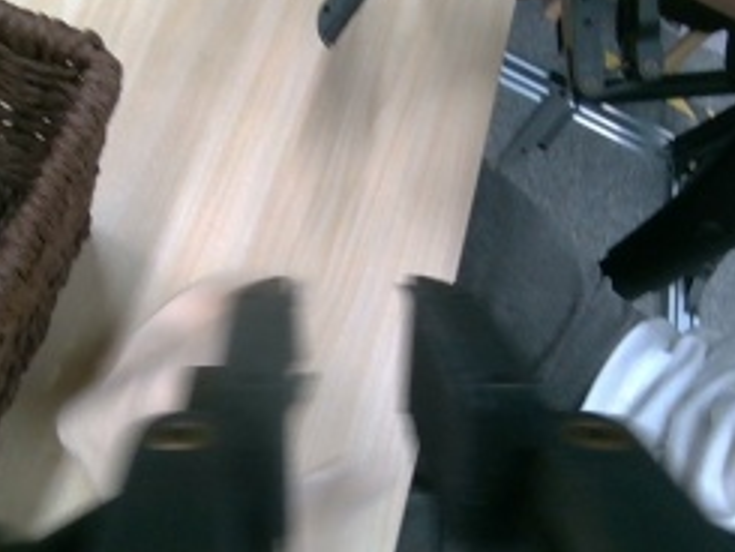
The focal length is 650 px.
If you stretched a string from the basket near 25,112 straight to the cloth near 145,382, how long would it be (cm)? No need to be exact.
12

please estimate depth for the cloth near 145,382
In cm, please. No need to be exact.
26

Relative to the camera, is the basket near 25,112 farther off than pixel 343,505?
No.

